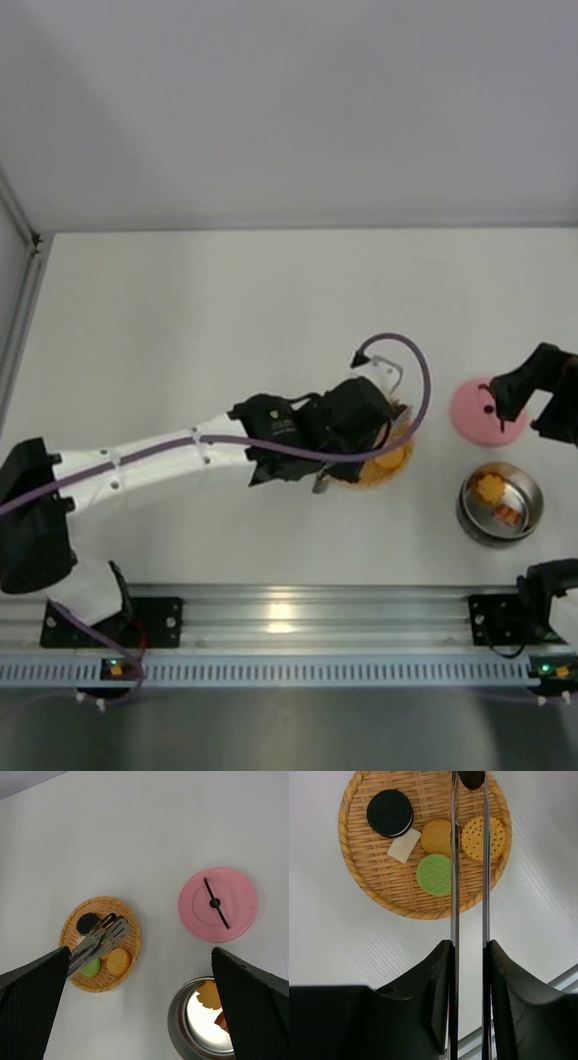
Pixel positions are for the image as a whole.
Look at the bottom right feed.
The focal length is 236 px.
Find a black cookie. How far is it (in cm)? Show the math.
Location: (389, 812)
Edges: (389, 789), (389, 837)
Apparent span = 837 - 789 = 48 px
Actual span ~ 4.7 cm
Distance from the camera = focal length * actual span / apparent span = 236 * 4.7 / 48 = 23.1 cm
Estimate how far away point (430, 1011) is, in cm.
7.1
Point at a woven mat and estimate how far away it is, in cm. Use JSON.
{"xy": [380, 891], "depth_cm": 25.4}
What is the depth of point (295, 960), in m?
0.28
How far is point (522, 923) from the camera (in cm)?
28.6
